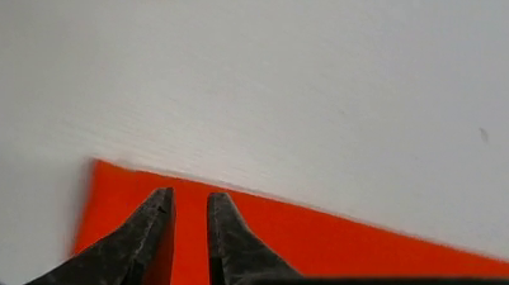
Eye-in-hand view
Operator: How far in front of the tool tip does the orange cloth at (323, 243) sit along the approach axis, ignoring sideways offset? (Unit: cm) Number only.
Robot: 7.7
Operator: Horizontal alignment with the orange cloth at (323, 243) requires moving which way, left or right?
Robot: right
